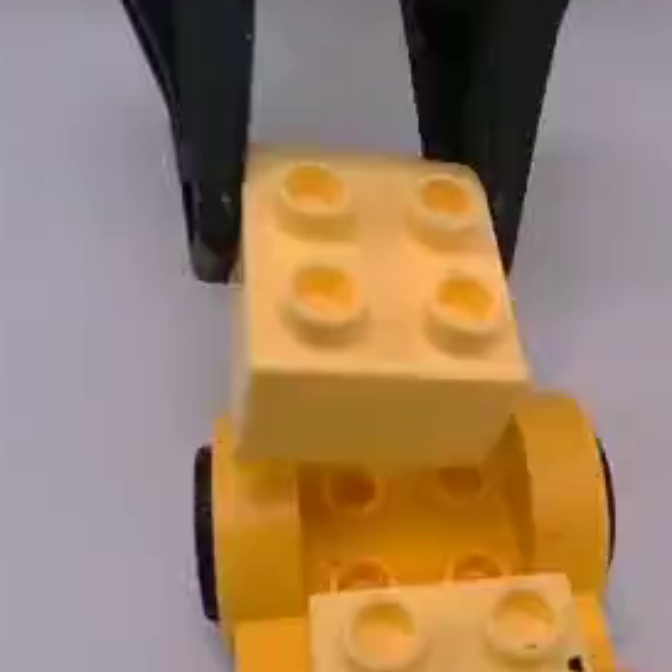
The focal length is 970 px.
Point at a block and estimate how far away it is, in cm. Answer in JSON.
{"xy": [380, 360], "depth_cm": 11.0}
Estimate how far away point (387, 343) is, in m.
0.112
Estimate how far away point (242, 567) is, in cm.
13.2
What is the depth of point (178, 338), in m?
0.191
